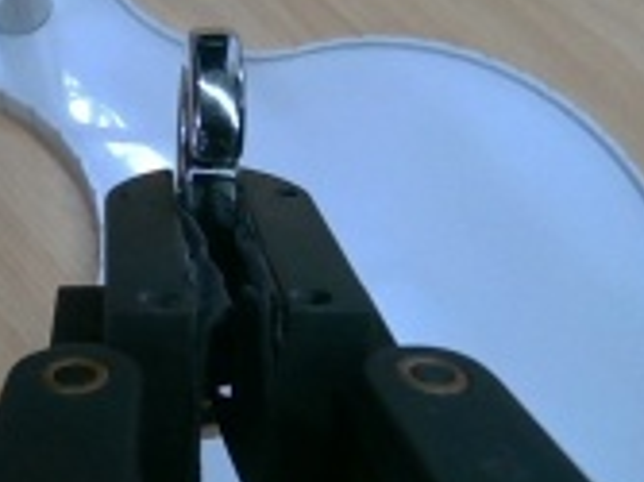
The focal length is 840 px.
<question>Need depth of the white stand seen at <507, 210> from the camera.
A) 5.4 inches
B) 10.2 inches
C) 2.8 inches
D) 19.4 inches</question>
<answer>B</answer>
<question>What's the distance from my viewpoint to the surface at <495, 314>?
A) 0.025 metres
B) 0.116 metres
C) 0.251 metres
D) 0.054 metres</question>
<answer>C</answer>
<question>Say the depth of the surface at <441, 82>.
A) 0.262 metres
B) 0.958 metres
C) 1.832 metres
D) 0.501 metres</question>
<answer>A</answer>
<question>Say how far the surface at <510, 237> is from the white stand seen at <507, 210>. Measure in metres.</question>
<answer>0.008 metres</answer>
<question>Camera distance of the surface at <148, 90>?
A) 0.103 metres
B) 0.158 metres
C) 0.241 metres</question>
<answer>C</answer>
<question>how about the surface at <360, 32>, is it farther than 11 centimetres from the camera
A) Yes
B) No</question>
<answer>A</answer>
